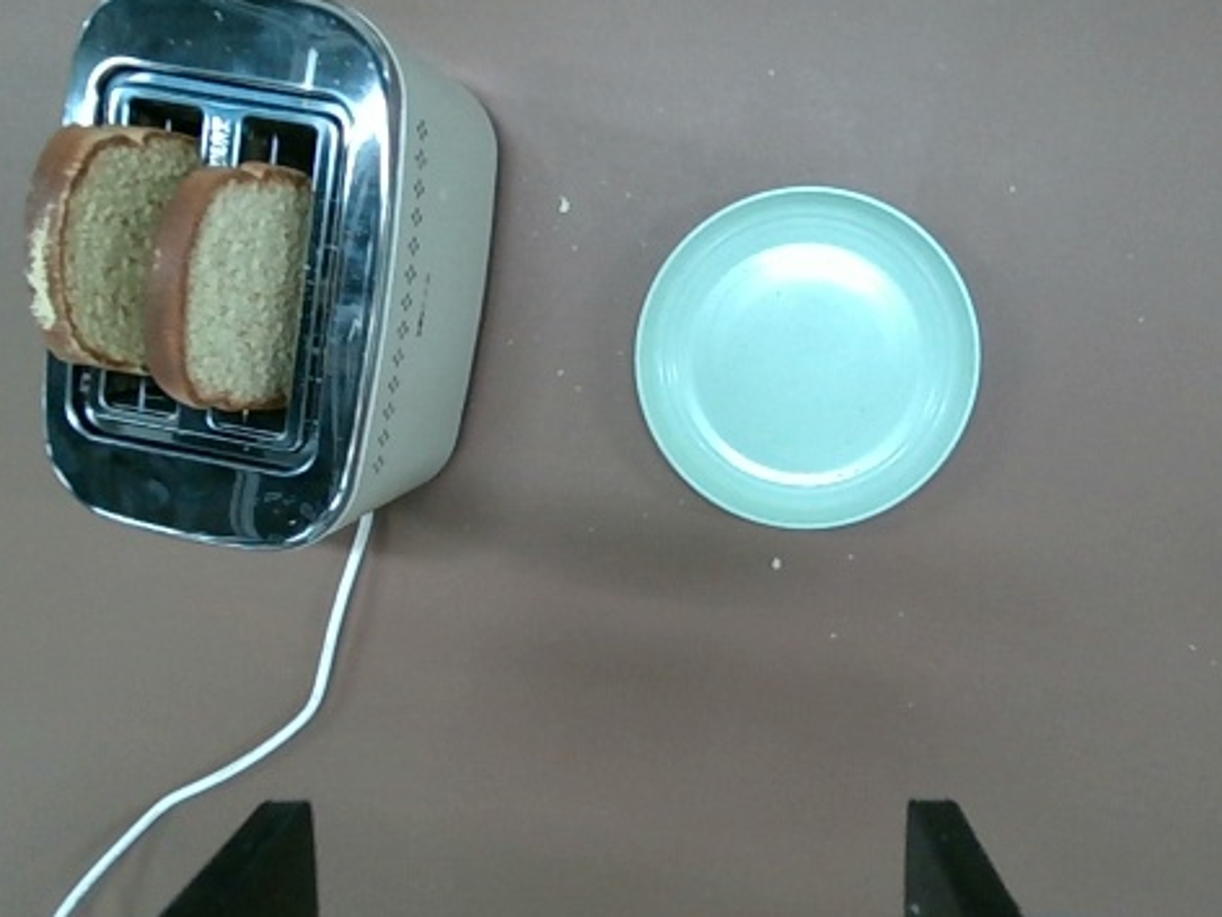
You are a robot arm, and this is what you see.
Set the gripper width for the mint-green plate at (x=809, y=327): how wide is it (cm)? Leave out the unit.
19.9
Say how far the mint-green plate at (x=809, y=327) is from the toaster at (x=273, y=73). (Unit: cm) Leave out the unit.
31.6
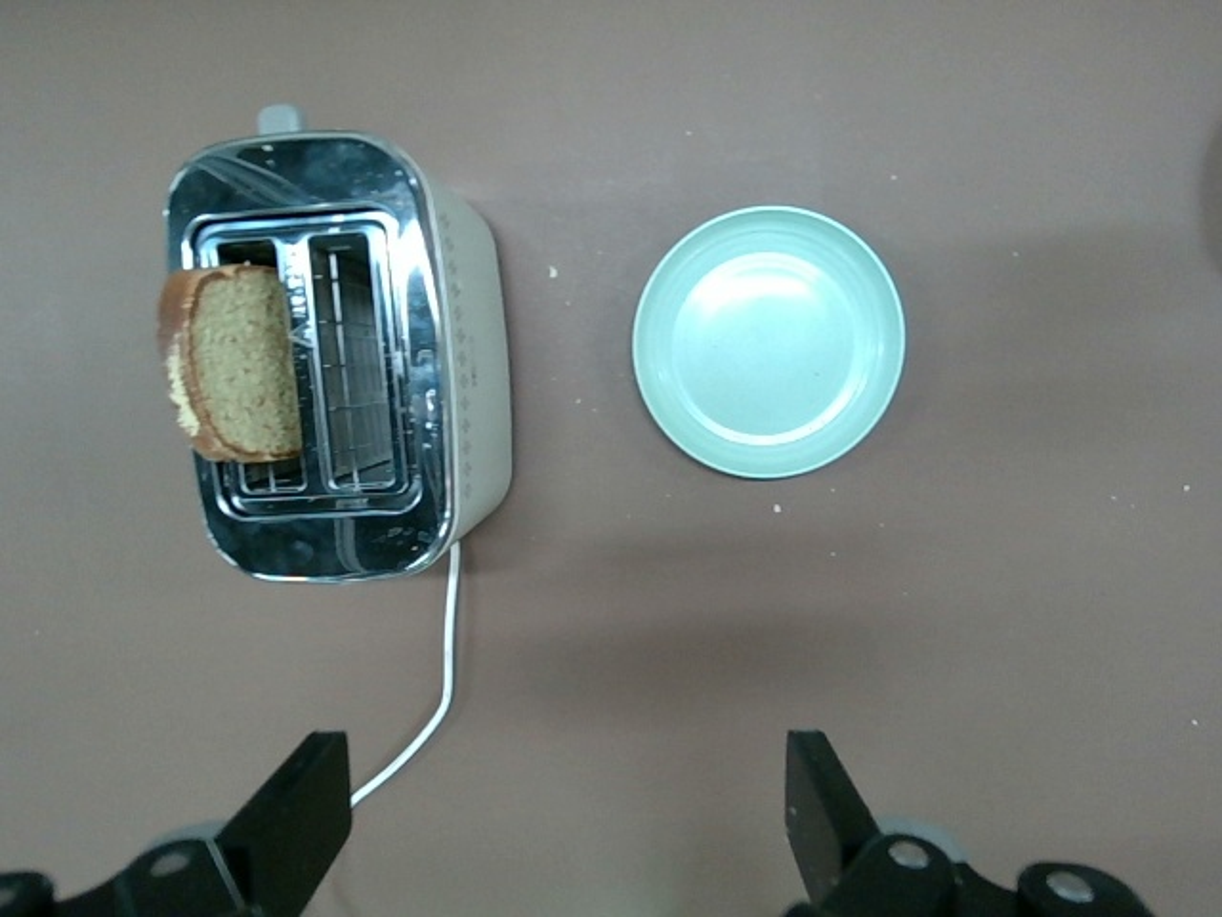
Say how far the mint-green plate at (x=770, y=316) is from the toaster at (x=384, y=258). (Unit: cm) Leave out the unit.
29.0
